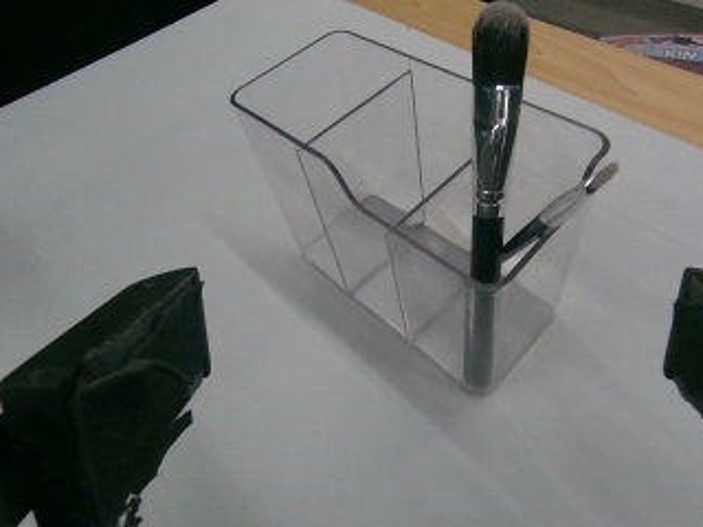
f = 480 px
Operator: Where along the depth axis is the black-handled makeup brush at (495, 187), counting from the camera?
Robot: From where the picture was taken, the black-handled makeup brush at (495, 187) is about 16.3 cm away.
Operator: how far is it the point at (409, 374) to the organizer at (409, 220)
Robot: The actual distance between the point at (409, 374) and the organizer at (409, 220) is close to 8.2 cm.
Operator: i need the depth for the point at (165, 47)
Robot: The depth of the point at (165, 47) is 43.8 cm.
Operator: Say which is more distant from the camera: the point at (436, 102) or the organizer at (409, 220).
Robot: Between the point at (436, 102) and the organizer at (409, 220), the object deeper in the scene is the point at (436, 102).
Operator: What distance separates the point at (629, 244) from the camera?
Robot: Looking through the camera, the point at (629, 244) is about 23.0 cm away.
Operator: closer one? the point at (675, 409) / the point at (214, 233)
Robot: Of the point at (675, 409) and the point at (214, 233), nearest the camera position is the point at (675, 409).
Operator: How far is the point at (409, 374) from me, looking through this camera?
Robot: The camera sees the point at (409, 374) at a depth of 21.3 cm.
